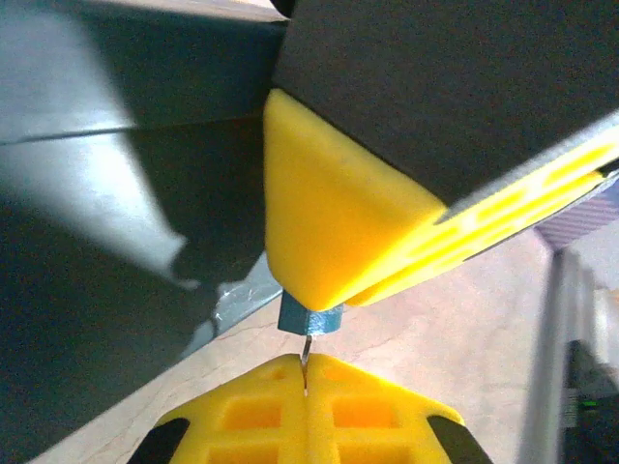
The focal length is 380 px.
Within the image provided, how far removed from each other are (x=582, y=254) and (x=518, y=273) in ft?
0.747

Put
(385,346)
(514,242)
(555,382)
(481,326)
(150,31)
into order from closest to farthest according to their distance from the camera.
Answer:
(150,31), (385,346), (481,326), (555,382), (514,242)

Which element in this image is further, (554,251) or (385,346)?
(554,251)

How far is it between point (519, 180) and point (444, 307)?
10.15 inches

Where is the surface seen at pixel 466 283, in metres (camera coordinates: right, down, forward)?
(0.138, 0.043, 0.322)

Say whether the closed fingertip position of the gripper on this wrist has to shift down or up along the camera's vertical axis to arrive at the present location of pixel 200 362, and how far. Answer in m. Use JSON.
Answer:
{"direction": "down", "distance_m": 0.019}

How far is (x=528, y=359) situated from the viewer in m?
0.318

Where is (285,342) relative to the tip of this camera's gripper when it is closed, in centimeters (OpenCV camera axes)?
(-1.0, 1.9, 9.5)

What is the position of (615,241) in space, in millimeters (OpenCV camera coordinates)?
(427, 11, 515)

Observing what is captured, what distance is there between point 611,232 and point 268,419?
2.019 ft

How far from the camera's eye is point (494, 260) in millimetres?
378

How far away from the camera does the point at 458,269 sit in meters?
0.327

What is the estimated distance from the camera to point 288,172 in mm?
64

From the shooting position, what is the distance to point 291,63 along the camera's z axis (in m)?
0.061

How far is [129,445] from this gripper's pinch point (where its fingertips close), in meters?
0.081

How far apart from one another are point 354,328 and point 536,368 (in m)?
0.202

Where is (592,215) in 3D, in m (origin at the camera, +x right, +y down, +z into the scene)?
(0.397, -0.025, 0.517)

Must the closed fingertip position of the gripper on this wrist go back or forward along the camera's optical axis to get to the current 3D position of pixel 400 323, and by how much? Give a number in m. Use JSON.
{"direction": "forward", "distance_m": 0.153}

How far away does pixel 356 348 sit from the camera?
0.213 metres

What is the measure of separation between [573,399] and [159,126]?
0.389m

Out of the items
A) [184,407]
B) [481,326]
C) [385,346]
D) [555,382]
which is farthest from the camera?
[555,382]

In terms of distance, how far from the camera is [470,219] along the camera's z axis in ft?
0.185

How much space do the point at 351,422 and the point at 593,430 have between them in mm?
318

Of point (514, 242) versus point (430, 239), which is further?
point (514, 242)

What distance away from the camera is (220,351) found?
0.166 metres

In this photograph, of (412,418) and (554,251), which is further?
(554,251)

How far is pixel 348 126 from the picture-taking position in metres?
0.056
